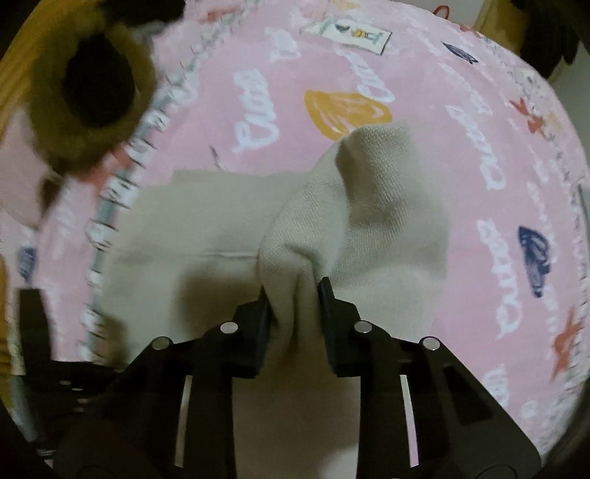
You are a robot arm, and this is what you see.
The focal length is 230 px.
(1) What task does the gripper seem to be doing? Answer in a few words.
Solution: Picking up or folding cloth
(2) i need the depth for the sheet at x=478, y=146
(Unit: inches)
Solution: It's roughly 10.1 in from the lens.
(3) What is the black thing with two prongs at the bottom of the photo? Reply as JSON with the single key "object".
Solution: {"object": "gripper"}
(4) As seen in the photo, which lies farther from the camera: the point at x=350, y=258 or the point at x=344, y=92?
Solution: That would be the point at x=344, y=92.
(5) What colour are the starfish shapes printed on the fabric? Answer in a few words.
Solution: Reddish orange
